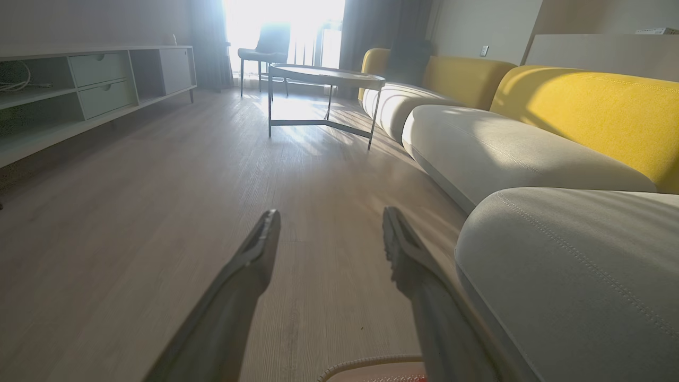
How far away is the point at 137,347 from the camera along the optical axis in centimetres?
53.7

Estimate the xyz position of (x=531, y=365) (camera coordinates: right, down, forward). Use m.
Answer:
(0.373, 0.354, 0.475)

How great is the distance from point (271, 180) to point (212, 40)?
2.878 meters

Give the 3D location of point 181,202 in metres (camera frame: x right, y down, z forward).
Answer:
(-0.635, 0.086, 1.043)

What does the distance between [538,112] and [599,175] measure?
0.729m

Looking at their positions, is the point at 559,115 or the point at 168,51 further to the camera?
the point at 168,51

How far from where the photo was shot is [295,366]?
542 millimetres

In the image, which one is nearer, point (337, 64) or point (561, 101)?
point (561, 101)

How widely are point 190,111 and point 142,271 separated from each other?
6.338 feet

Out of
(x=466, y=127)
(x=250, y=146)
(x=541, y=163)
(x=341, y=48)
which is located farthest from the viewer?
(x=341, y=48)

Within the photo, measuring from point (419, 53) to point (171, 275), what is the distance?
10.233 ft

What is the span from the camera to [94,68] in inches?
50.03

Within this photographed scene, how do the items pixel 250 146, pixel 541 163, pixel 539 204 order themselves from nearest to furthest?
pixel 539 204, pixel 541 163, pixel 250 146

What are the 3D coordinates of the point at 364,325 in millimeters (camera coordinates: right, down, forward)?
(67, 362, 644)

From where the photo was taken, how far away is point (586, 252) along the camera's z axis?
435mm

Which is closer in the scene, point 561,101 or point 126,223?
point 126,223

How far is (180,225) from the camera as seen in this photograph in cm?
92.3

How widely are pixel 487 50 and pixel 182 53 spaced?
108.43 inches

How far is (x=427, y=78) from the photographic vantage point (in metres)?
2.826

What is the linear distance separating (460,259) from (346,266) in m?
0.337

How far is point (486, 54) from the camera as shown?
2418 mm

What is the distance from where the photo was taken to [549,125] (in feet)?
4.352

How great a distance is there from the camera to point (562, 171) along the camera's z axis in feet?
2.652
